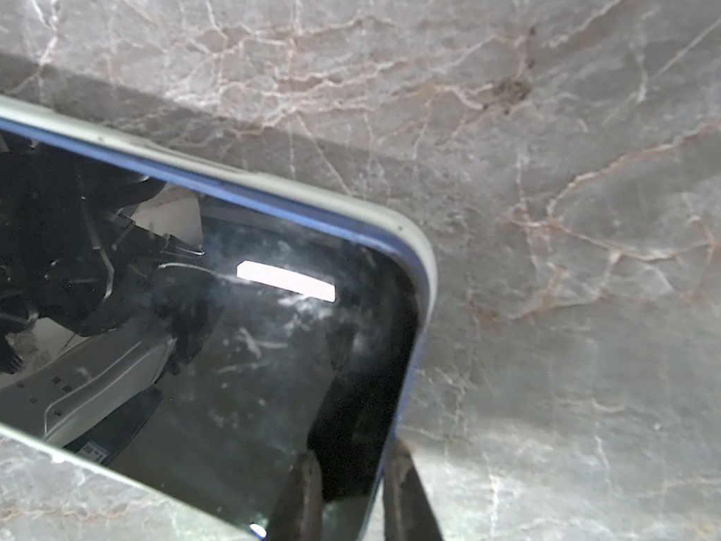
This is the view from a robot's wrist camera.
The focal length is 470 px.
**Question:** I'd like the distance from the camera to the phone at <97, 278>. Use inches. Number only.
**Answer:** 4.0

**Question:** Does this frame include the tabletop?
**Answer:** Yep

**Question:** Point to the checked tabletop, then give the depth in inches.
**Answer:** No checked tabletop visible

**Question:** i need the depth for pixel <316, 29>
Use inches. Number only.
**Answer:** 3.4

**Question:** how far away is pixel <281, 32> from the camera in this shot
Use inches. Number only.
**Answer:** 3.5

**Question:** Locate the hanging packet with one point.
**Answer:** Not in frame

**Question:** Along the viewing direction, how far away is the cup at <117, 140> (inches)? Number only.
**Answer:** Not visible

